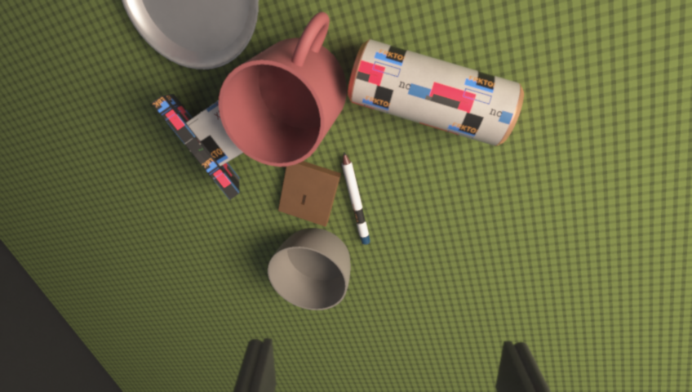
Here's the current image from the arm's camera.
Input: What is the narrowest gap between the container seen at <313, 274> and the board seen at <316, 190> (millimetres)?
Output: approximately 9mm
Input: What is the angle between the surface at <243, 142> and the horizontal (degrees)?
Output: approximately 89 deg
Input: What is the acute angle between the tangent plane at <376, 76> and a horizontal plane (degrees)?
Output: approximately 17 deg
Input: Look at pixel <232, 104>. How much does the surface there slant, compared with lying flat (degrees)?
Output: approximately 90 deg
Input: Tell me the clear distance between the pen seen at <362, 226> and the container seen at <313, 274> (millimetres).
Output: approximately 21mm
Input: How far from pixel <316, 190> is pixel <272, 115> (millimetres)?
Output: approximately 90mm
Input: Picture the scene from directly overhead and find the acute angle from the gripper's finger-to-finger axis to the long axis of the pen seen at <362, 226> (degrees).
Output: approximately 77 deg
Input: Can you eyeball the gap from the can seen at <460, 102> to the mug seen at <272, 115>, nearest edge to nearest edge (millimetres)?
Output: approximately 9mm
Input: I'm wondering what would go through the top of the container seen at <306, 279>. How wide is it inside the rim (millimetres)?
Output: approximately 87mm
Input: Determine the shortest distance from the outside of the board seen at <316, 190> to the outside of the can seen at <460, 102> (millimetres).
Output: approximately 91mm
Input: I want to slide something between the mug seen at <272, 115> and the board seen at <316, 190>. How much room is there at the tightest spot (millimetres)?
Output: approximately 33mm
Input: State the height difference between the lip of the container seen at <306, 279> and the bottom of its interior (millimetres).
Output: approximately 42mm
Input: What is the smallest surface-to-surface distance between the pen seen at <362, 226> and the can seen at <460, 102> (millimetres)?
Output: approximately 65mm
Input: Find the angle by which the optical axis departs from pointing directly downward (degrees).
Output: approximately 34 deg
